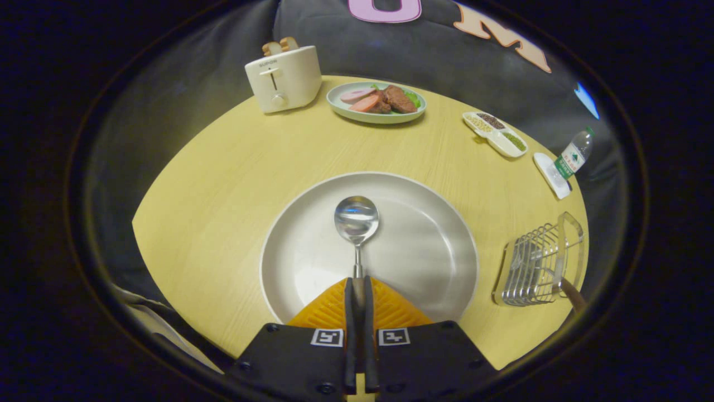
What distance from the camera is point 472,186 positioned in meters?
0.24

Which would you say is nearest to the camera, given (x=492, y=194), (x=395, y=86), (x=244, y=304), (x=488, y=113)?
(x=244, y=304)

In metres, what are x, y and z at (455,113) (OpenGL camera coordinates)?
(0.242, 0.279, -0.362)

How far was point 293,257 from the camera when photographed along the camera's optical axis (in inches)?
6.99

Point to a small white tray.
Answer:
[551,174]

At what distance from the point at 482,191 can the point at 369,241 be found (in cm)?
19.4

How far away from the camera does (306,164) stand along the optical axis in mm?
256

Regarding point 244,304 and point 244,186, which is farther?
point 244,186

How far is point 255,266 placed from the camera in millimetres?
179

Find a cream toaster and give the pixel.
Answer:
(283,78)

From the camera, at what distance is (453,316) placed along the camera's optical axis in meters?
0.13

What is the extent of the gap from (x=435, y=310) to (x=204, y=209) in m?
0.35

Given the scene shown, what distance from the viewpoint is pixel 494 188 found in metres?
0.24

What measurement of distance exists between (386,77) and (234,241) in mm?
734

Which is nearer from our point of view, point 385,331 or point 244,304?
point 385,331

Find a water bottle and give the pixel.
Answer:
(574, 153)

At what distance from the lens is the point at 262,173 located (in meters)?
0.25

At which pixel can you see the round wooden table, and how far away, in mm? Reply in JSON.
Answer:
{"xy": [223, 184], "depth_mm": 240}

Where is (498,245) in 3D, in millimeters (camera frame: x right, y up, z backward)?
(184, -57, -190)

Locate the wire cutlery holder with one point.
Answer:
(538,265)

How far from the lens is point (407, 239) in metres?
0.19

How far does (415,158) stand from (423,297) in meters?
0.22

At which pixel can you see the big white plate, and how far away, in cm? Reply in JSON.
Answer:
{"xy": [435, 257], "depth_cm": 17.8}
